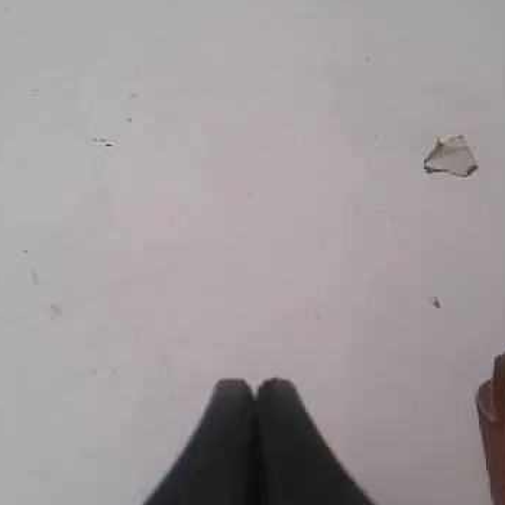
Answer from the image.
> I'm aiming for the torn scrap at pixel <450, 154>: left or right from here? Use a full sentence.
In this image, the torn scrap at pixel <450, 154> sits on the gripper's right.
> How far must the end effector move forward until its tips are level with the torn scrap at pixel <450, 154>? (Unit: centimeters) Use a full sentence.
To be level with the torn scrap at pixel <450, 154>, the gripper must still advance 18.6 cm.
